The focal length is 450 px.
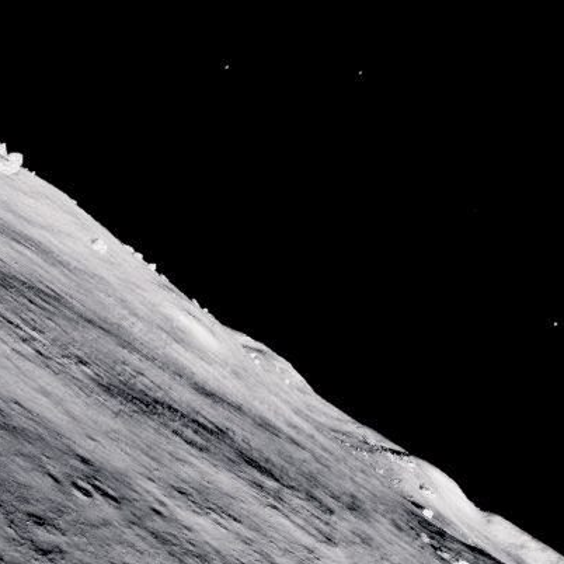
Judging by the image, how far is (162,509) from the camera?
53.0ft

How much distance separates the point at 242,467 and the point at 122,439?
41.9ft

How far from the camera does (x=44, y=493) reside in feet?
39.0

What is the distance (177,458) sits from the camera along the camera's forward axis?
74.1 ft

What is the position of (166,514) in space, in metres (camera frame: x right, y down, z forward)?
(-4.14, 8.13, 16.10)

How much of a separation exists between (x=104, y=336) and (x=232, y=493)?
816 inches

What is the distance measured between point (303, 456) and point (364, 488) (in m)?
22.0

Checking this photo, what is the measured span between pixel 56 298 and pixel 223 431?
18.9 metres

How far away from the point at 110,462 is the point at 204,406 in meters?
25.6

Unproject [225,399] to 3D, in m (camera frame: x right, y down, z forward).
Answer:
(-7.36, 14.55, 56.90)

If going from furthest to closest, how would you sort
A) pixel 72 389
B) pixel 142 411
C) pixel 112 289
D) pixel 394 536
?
1. pixel 112 289
2. pixel 394 536
3. pixel 142 411
4. pixel 72 389

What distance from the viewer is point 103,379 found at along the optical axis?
84.9 ft

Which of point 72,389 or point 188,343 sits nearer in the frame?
point 72,389

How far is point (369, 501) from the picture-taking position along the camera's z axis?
6455 centimetres

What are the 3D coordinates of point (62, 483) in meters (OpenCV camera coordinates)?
(-6.43, 5.84, 12.98)

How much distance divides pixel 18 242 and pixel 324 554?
46544 millimetres

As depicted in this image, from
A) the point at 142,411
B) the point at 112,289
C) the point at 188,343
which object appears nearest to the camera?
the point at 142,411

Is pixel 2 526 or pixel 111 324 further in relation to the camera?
pixel 111 324

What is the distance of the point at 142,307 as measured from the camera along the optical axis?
235ft

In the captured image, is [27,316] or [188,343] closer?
[27,316]

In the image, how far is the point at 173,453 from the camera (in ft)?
74.5

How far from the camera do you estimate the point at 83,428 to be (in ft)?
57.5

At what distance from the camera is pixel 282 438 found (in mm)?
61399
